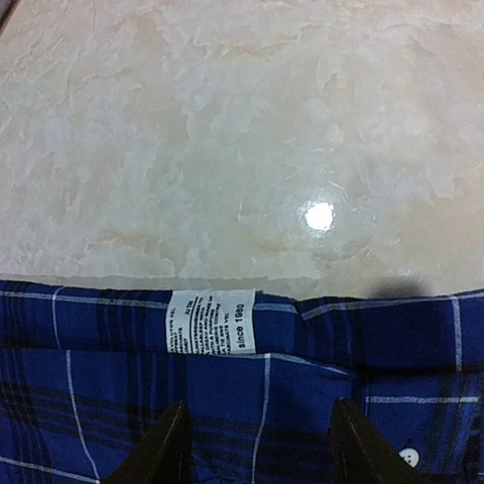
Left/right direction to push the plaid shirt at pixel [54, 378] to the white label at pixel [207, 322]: right.
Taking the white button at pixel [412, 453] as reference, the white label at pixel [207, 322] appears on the left side in the photo.
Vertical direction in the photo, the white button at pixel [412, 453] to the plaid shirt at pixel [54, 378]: up.
